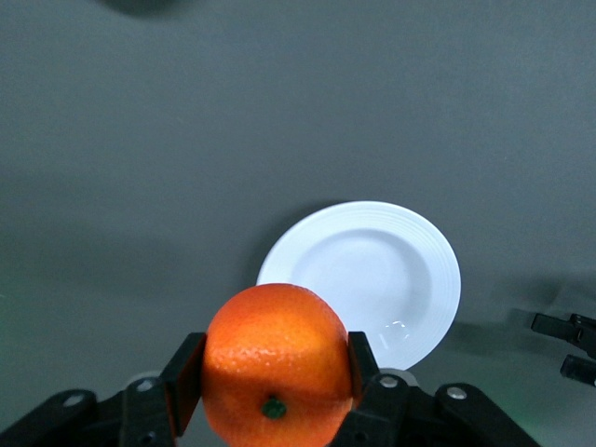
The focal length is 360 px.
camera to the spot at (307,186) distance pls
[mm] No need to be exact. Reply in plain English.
Close to 379 mm.
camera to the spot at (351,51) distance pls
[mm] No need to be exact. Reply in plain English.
Close to 341 mm.
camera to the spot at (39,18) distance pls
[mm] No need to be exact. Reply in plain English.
Close to 316 mm.
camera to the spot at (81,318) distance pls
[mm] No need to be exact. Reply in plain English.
Close to 408 mm.
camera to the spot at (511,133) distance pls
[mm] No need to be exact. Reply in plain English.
Close to 374 mm.
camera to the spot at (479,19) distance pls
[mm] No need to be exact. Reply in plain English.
Close to 339 mm.
